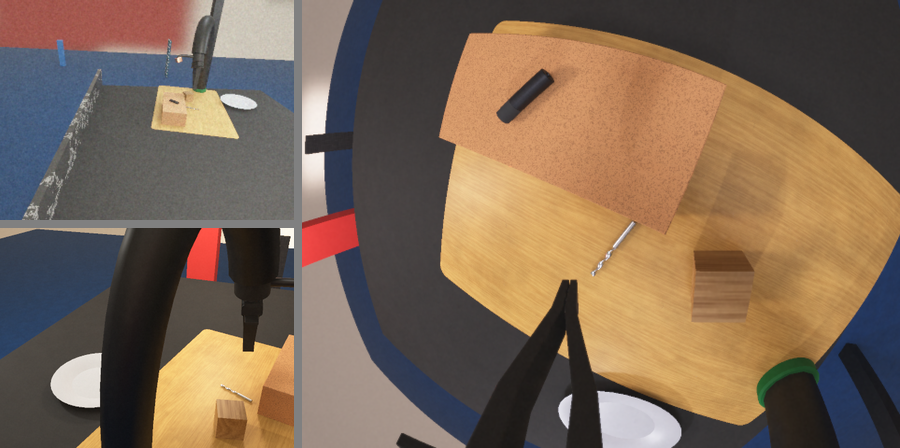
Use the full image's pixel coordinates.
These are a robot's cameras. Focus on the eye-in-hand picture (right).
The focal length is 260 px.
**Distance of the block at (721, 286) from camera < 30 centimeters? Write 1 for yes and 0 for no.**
1

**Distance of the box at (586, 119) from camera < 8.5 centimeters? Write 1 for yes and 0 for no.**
0

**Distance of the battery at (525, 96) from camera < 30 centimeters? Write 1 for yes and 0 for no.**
1

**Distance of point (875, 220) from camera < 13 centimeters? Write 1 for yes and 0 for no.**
0

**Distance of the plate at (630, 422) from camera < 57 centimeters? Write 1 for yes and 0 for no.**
1

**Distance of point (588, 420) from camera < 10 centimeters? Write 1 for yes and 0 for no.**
1

